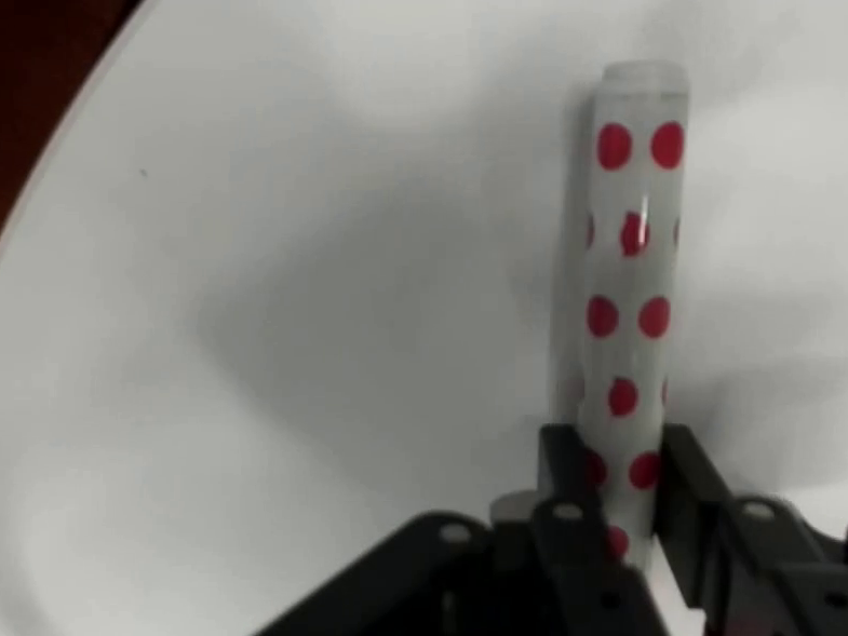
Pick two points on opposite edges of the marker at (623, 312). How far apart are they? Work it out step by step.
True span ≈ 1.7 cm
Edge pixels: (582, 310), (671, 316)
Apparent span = √((671 - 582)² + (316 - 310)²) = 89 px
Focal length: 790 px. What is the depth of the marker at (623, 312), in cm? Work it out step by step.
Depth = focal length · true span / apparent span = 790 · 1.7 / 89 = 15.1 cm
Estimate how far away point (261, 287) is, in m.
0.171
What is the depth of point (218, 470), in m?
0.184
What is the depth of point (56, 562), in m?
0.190
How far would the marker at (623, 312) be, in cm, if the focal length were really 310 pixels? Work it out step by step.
Depth = focal length · true span / apparent span = 310 · 1.7 / 89 = 5.9 cm
